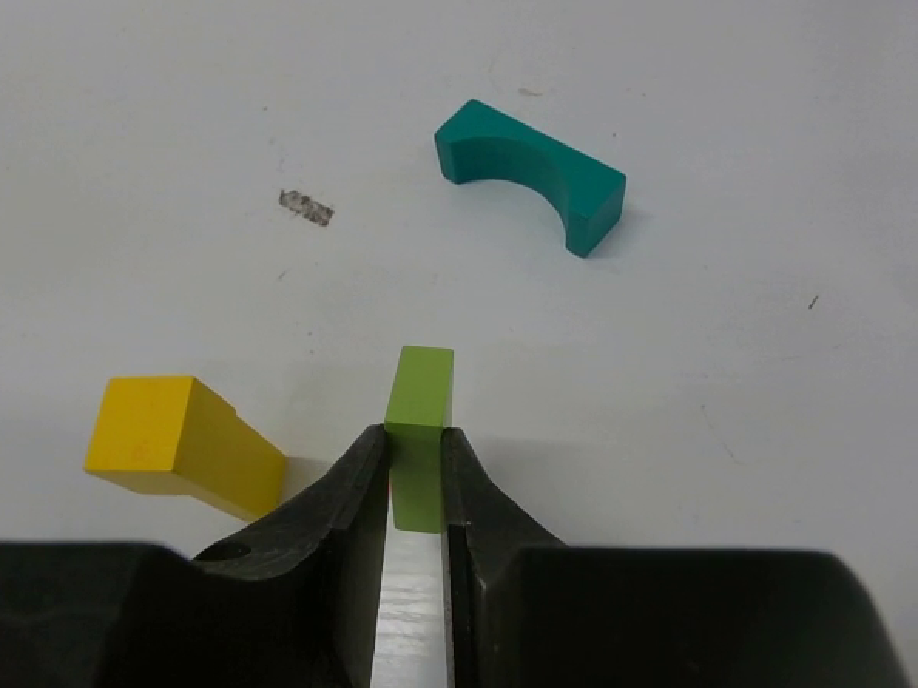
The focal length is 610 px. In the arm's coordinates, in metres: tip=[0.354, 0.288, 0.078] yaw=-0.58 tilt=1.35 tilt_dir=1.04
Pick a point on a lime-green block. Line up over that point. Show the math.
Lime-green block: pixel (418, 412)
Where the gripper would land: (414, 443)
Gap right in the picture ≈ 0.005 m
Gap up in the picture ≈ 0.002 m
Picture right, in the arm's axes = (cos(yaw), sin(yaw)) = (cos(-0.58), sin(-0.58)) = (0.836, -0.548)
Picture up, in the arm's axes = (-sin(yaw), cos(yaw)) = (0.548, 0.836)
Move = gap right × picture right + gap up × picture up = 0.005 × (0.836, -0.548) + 0.002 × (0.548, 0.836) = (0.005, -0.001) m
Goal = tip + move = (0.354, 0.288) + (0.005, -0.001) = (0.359, 0.287) m
Distance to move = √(0.005² + (-0.001)²) = 0.005 m
Lined up before the move (within 0.02 m)? 0.005 < 0.02, so yes
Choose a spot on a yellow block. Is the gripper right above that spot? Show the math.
Yellow block: pixel (168, 435)
Where the gripper would land: (414, 443)
Gap right in the picture ≈ -0.056 m
Gap up in the picture ≈ 0.000 m
Picture right, in the arm's axes = (cos(yaw), sin(yaw)) = (cos(-0.58), sin(-0.58)) = (0.836, -0.548)
Picture up, in the arm's axes = (-sin(yaw), cos(yaw)) = (0.548, 0.836)
Move = gap right × picture right + gap up × picture up = -0.056 × (0.836, -0.548) + 0.000 × (0.548, 0.836) = (-0.047, 0.031) m
Goal = tip + move = (0.354, 0.288) + (-0.047, 0.031) = (0.307, 0.319) m
Distance to move = √((-0.047)² + 0.031²) = 0.056 m
Lined up (within 0.02 m)? 0.056 ≥ 0.02, so no
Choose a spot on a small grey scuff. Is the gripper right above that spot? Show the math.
Small grey scuff: pixel (295, 201)
Where the gripper would land: (414, 443)
Gap right in the picture ≈ -0.070 m
Gap up in the picture ≈ 0.138 m
Picture right, in the arm's axes = (cos(yaw), sin(yaw)) = (cos(-0.58), sin(-0.58)) = (0.836, -0.548)
Picture up, in the arm's axes = (-sin(yaw), cos(yaw)) = (0.548, 0.836)
Move = gap right × picture right + gap up × picture up = -0.070 × (0.836, -0.548) + 0.138 × (0.548, 0.836) = (0.017, 0.154) m
Goal = tip + move = (0.354, 0.288) + (0.017, 0.154) = (0.371, 0.442) m
Distance to move = √(0.017² + 0.154²) = 0.155 m
Lined up (within 0.02 m)? 0.155 ≥ 0.02, so no
